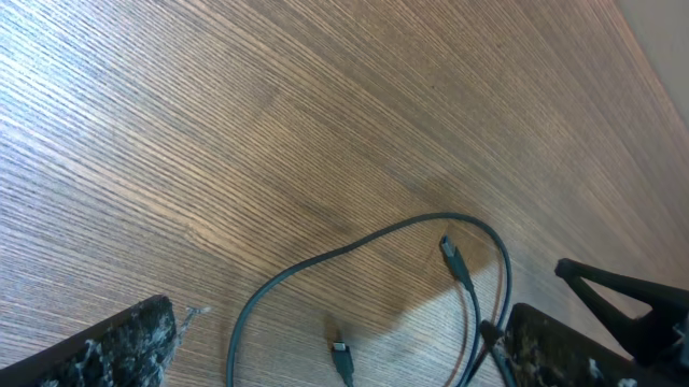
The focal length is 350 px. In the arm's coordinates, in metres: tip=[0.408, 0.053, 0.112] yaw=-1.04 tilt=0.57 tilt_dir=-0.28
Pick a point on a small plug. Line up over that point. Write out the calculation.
Small plug: pixel (342, 360)
Going straight down, the gripper lands at: (253, 235)
Gap right in the image ≈ 0.061 m
Gap up in the image ≈ -0.094 m
Image right, in the arm's axes = (cos(yaw), sin(yaw)) = (cos(-1.04), sin(-1.04)) = (0.506, -0.862)
Image up, in the arm's axes = (-sin(yaw), cos(yaw)) = (0.862, 0.506)
Move = gap right × image right + gap up × image up = 0.061 × (0.506, -0.862) + (-0.094) × (0.862, 0.506) = (-0.050, -0.100) m
Target = tip + move = (0.408, 0.053) + (-0.050, -0.100) = (0.358, -0.047) m
Distance to move = √((-0.050)² + (-0.100)²) = 0.112 m
Already lined up (within 0.02 m)? 0.112 ≥ 0.02, so no
